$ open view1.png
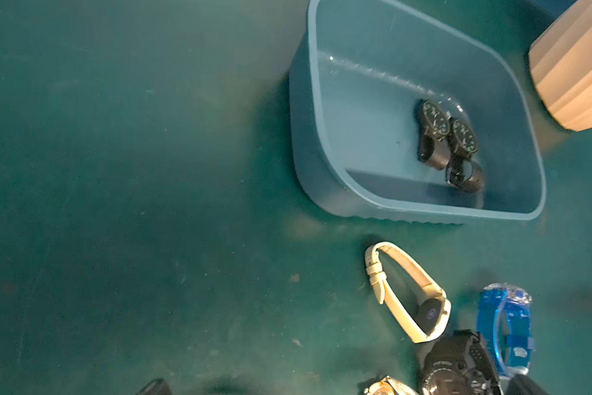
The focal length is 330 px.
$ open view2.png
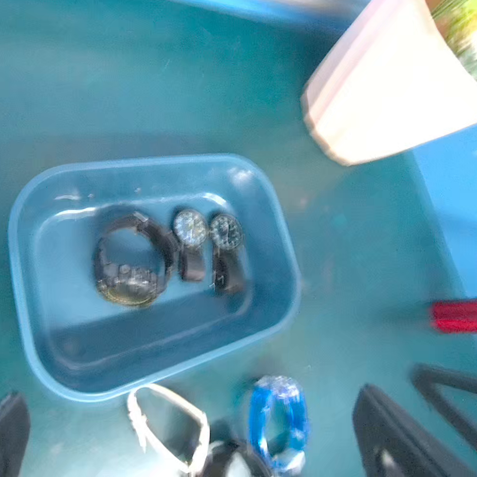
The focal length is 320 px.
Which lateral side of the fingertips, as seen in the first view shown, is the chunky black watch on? right
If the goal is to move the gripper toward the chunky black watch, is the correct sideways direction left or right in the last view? left
